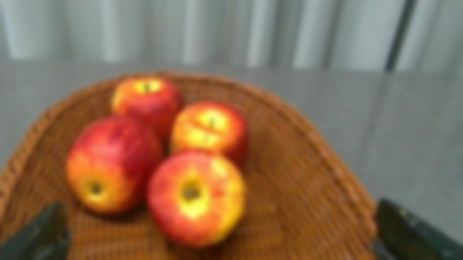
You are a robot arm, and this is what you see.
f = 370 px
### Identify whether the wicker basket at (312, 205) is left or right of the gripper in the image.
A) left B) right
B

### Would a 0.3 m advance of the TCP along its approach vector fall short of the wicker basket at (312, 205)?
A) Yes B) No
B

